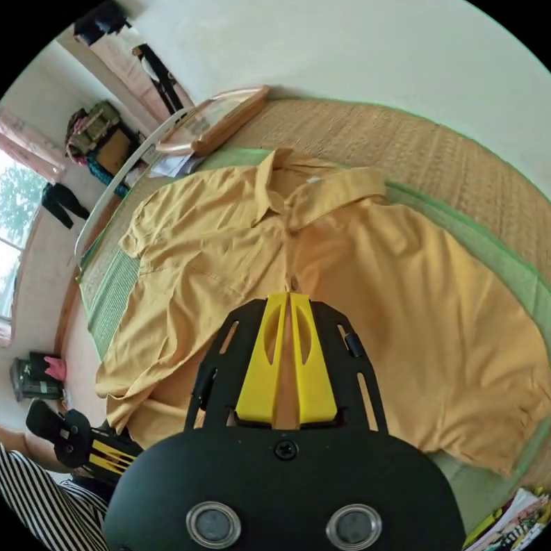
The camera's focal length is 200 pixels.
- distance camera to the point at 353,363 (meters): 0.070
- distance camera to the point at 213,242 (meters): 0.382
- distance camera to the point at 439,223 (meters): 0.249
